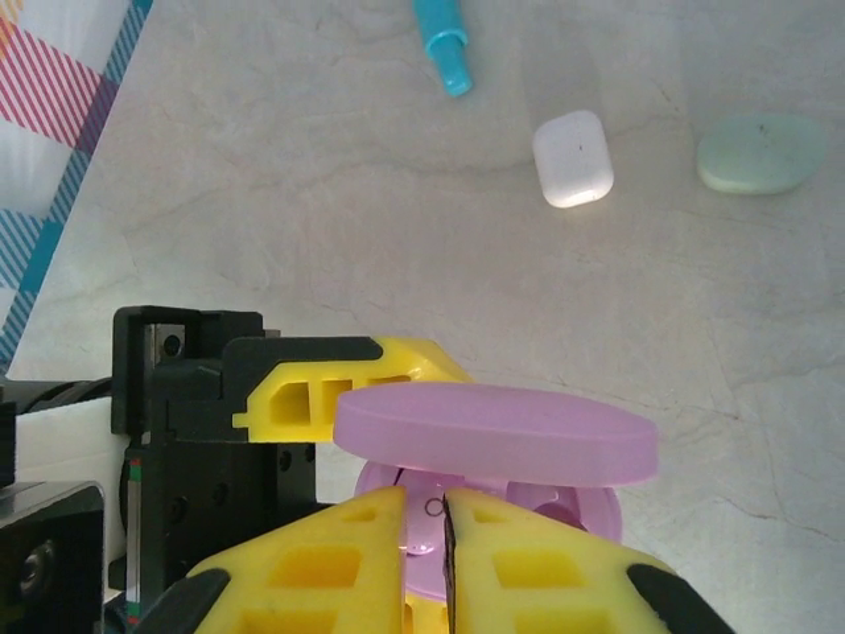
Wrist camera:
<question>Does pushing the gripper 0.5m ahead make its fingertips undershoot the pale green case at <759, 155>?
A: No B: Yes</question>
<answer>A</answer>
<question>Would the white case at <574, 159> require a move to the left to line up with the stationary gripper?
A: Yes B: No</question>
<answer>A</answer>
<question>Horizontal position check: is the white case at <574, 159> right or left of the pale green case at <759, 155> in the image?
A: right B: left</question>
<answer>B</answer>
